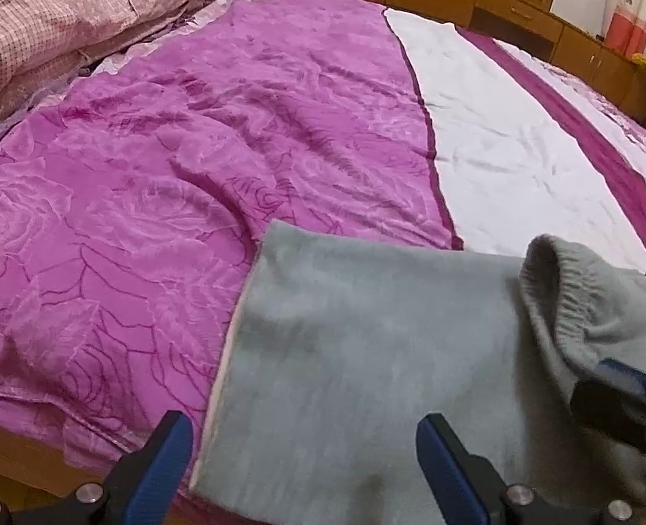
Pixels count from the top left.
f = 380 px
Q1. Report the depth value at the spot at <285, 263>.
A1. 6.8 inches

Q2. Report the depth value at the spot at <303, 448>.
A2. 5.0 inches

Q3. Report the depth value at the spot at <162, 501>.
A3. 2.9 inches

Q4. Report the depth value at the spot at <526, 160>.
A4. 15.3 inches

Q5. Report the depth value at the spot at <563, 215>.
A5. 12.3 inches

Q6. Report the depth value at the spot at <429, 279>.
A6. 7.5 inches

